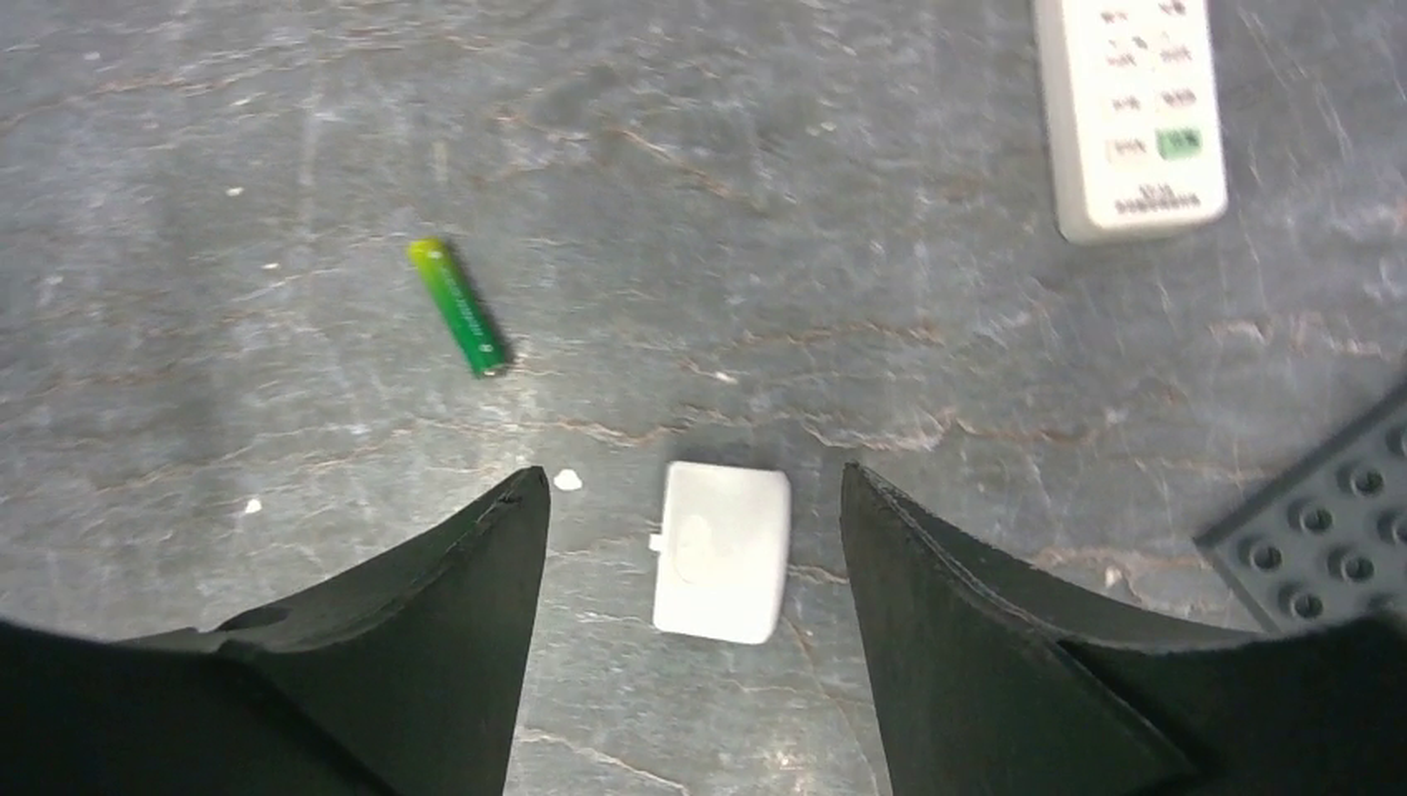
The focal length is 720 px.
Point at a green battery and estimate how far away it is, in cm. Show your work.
Pixel: (442, 274)
Endpoints: (422, 239), (496, 374)
Apparent span = √((496 − 422)² + (374 − 239)²) = 154 px
True span ≈ 4.5 cm
Distance from the camera = focal length × true span ÷ apparent span = 720 × 4.5 ÷ 154 = 21.0 cm
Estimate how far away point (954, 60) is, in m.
0.206
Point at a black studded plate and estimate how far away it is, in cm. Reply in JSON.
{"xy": [1306, 548], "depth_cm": 19.2}
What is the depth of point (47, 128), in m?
0.223
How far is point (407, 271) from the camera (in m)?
0.215
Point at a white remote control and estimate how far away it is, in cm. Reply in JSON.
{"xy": [1125, 48], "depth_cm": 18.4}
